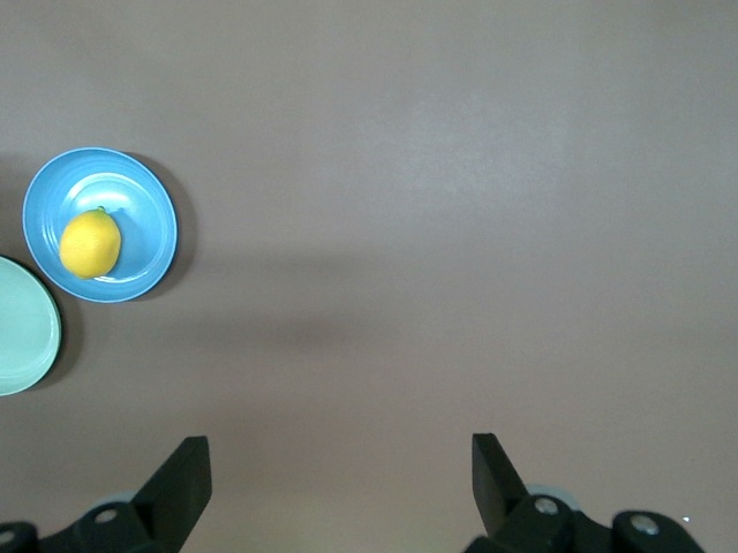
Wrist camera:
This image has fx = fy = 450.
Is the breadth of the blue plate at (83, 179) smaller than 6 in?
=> Nope
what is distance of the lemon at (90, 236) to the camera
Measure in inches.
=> 21.4 in
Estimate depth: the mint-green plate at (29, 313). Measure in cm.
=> 60.8 cm
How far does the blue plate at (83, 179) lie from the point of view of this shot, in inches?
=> 22.8 in
